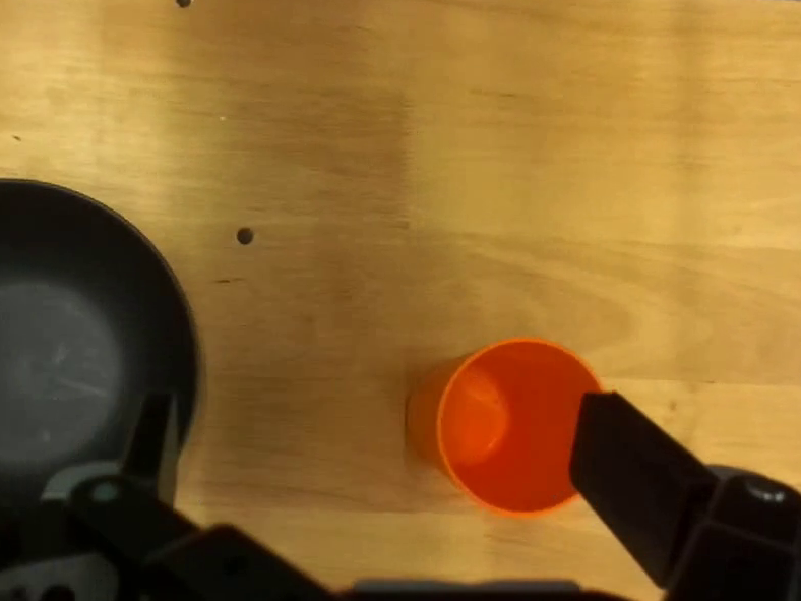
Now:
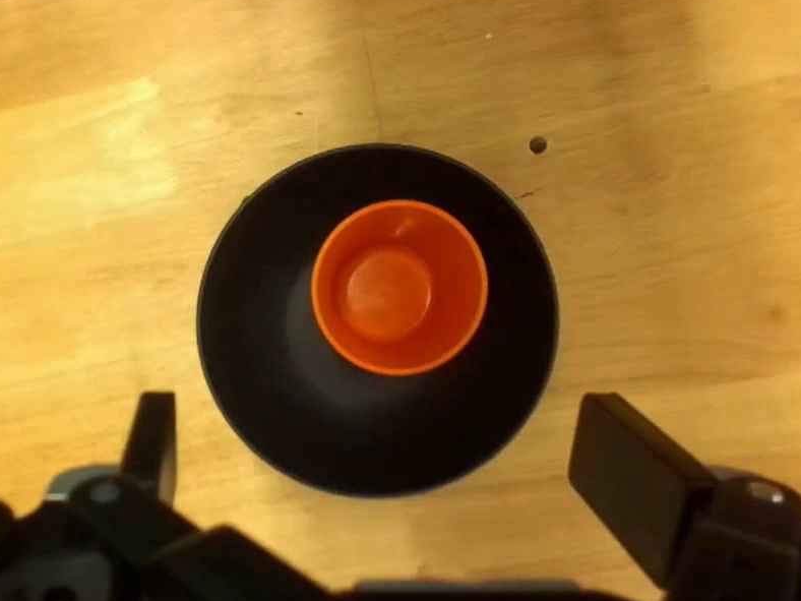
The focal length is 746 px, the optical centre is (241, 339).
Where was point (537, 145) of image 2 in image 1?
[244, 236]
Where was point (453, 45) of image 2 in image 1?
[186, 117]
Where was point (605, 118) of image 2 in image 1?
[311, 227]
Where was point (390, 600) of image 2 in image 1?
on the gripper
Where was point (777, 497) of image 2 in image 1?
on the gripper
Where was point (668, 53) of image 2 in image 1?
[379, 183]
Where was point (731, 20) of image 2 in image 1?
[437, 170]
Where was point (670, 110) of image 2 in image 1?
[370, 236]
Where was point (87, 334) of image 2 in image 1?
out of view
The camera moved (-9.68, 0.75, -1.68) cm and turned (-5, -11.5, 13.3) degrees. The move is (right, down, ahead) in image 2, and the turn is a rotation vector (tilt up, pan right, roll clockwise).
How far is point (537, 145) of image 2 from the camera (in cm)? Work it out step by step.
Same point in image 1: (244, 236)
Lens distortion: small
Corrected for the turn = (244, 236) rotated by (5, 11.5, -13.3) degrees = (363, 151)
Disparity in x = 363 - 537 = -174 px
Pixels from centre = 363 - 241 = 122 px
Depth = (focal length · move right - pixels from centre · move ahead) / disparity = (746 · (-9.68) - 122 · (-1.68)) / (-174) = (-7221.28 - (-204.96)) / (-174) = -7016.32 / (-174) = 40.3 cm
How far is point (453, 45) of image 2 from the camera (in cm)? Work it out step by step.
Same point in image 1: (186, 117)
Lens distortion: small
Corrected for the turn = (186, 117) rotated by (5, 11.5, -13.3) degrees = (277, 47)
Disparity in x = 277 - 453 = -176 px
Pixels from centre = 277 - 241 = 36 px
Depth = (focal length · move right - pixels from centre · move ahead) / disparity = (746 · (-9.68) - 36 · (-1.68)) / (-176) = (-7221.28 - (-60.48)) / (-176) = -7160.8 / (-176) = 40.7 cm
